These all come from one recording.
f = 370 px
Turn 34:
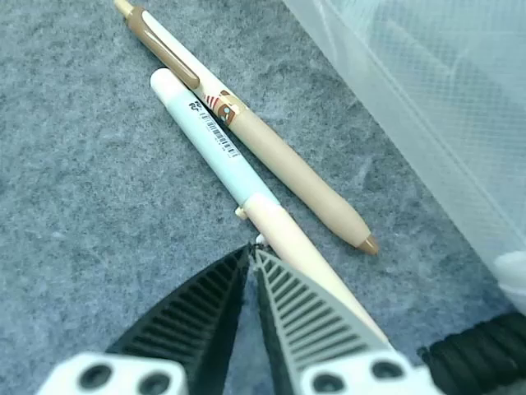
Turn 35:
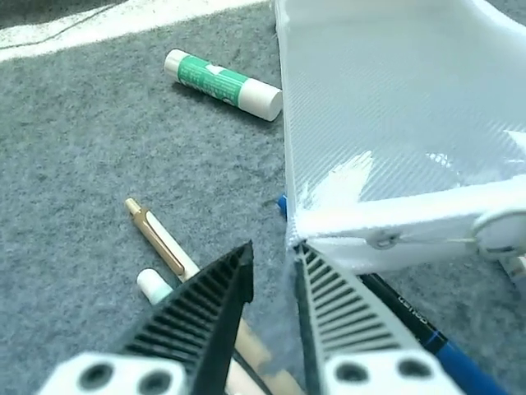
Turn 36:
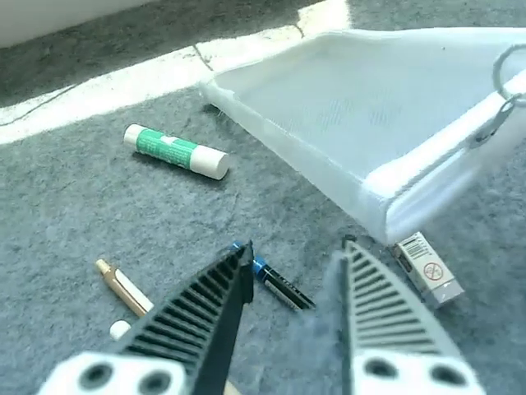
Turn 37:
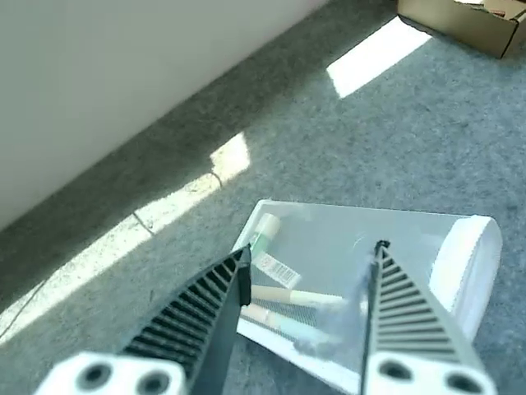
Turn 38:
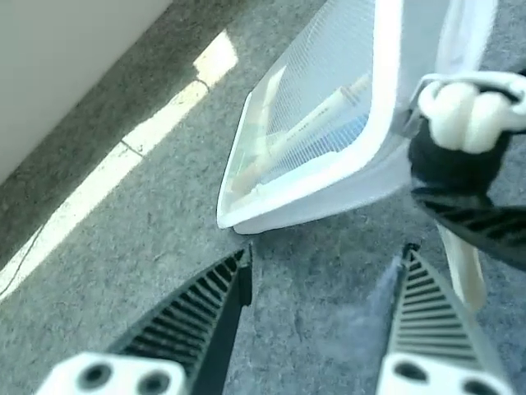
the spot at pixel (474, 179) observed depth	9.0 cm
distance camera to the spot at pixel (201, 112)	36.0 cm
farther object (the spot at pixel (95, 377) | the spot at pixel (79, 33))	the spot at pixel (79, 33)
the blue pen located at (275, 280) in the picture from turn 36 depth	21.8 cm
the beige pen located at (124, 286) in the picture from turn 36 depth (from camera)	22.5 cm
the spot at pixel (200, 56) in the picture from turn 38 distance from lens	39.0 cm
